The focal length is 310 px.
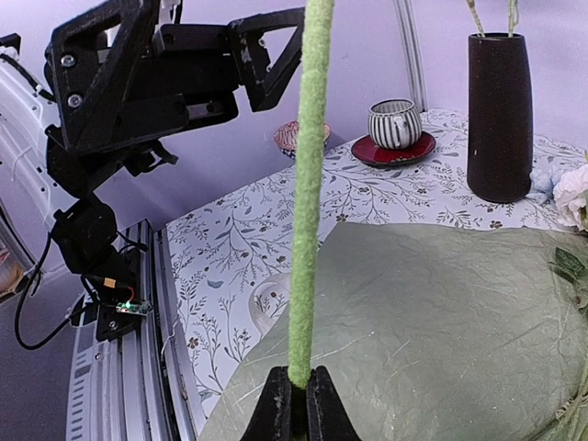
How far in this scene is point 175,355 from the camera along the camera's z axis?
30.0 centimetres

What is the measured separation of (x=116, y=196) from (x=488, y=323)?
64.6 cm

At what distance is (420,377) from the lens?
0.206 m

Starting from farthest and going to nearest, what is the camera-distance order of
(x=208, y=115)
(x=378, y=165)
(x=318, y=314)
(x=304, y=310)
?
(x=378, y=165) > (x=318, y=314) > (x=208, y=115) > (x=304, y=310)

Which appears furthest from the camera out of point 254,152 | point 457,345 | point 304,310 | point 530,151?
point 254,152

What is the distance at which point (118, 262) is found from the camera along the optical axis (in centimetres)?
38.5

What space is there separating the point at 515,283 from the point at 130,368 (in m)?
0.415

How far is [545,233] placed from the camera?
0.283 m

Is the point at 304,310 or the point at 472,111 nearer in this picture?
the point at 304,310

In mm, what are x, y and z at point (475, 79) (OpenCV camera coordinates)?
(212, -164, 300)

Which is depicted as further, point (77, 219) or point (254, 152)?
point (254, 152)

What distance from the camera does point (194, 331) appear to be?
12.65 inches

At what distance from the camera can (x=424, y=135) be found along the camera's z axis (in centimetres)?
54.5

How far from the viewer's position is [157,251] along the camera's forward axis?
1.599 ft

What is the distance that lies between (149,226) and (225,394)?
0.474 metres

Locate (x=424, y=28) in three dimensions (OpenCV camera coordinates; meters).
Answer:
(0.314, -0.463, 0.621)

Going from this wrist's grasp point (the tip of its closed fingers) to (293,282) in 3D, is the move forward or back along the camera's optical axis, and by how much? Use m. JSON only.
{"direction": "back", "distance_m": 0.018}

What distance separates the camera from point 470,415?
0.170 metres

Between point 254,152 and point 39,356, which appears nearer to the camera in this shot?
point 39,356

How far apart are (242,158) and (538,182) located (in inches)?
21.47

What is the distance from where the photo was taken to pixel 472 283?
0.268 m

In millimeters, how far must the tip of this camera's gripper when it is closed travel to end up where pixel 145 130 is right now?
137

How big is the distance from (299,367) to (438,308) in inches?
8.78

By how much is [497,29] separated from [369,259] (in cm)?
54.2

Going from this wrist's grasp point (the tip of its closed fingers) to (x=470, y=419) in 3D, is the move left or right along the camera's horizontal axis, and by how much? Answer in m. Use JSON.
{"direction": "right", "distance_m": 0.125}

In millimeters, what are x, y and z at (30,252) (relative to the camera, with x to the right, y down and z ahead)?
(-574, 72, 506)

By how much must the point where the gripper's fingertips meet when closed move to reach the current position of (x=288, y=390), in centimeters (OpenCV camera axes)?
(-0.3, -0.5, -1.6)
